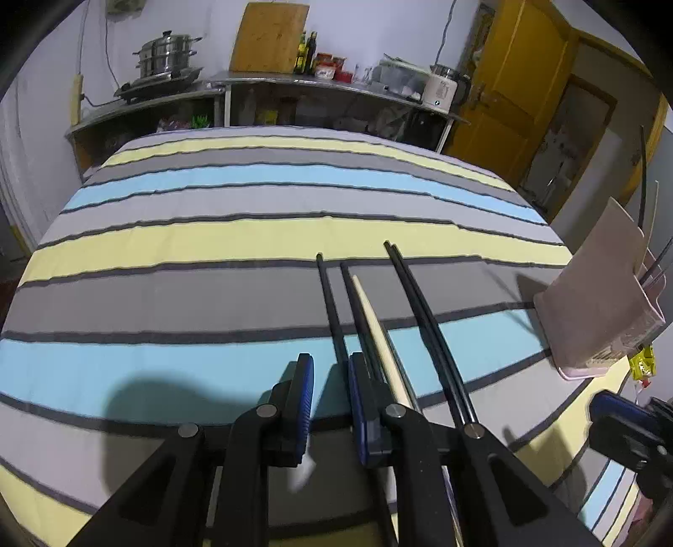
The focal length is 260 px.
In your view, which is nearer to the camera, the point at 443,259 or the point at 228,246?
the point at 228,246

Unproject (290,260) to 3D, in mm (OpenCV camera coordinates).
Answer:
(-28, -22, 169)

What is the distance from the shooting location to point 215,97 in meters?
0.668

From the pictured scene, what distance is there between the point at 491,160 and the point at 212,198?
68.32 inches

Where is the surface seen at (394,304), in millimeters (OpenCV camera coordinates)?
(40, 6, 164)

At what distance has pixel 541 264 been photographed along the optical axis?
256 millimetres

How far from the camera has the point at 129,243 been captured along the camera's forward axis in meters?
0.150

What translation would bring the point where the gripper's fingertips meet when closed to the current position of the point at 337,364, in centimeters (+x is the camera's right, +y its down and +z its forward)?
(0.2, 0.2, 0.2)

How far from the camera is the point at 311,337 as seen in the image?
13.9 cm

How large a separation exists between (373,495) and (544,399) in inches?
5.91

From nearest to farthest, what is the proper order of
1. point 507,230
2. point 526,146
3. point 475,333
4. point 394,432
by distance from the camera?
point 394,432 < point 475,333 < point 507,230 < point 526,146

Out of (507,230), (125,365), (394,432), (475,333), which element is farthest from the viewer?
(507,230)

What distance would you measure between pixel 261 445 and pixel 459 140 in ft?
5.122

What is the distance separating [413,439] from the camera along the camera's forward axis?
0.211 ft

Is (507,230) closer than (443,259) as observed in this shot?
No

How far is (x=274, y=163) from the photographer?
10.01 inches

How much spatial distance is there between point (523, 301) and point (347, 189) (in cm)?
20.4

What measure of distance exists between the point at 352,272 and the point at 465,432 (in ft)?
0.415

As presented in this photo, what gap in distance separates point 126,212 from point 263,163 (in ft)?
0.501

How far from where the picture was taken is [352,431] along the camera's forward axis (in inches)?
4.42

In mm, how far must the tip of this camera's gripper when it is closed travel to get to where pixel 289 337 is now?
27

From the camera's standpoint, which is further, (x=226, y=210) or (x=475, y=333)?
(x=226, y=210)

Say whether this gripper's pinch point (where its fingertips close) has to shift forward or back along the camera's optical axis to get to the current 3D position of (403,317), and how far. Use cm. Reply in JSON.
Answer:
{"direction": "forward", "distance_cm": 2.9}

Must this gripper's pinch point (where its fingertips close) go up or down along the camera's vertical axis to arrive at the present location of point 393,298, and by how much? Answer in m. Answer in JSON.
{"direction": "up", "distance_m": 0.032}

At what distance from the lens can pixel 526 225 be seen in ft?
1.051

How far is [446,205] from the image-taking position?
269mm

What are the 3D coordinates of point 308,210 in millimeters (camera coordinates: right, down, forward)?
(-20, -70, 208)
